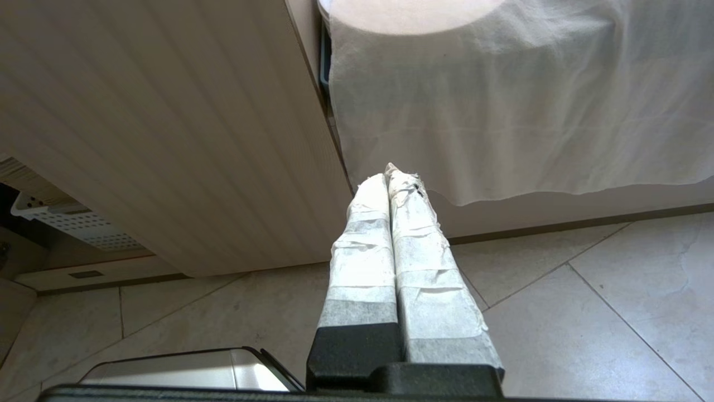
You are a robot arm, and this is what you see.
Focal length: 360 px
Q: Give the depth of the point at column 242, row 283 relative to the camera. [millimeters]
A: 790 millimeters.
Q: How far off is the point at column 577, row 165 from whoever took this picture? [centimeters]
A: 50.1 centimeters.
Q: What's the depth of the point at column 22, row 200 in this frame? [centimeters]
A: 67.5 centimeters.
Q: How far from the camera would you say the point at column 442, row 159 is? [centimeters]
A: 47.8 centimeters.
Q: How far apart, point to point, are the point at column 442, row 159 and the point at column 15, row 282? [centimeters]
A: 94.7 centimeters.
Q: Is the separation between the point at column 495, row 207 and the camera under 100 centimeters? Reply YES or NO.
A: YES.
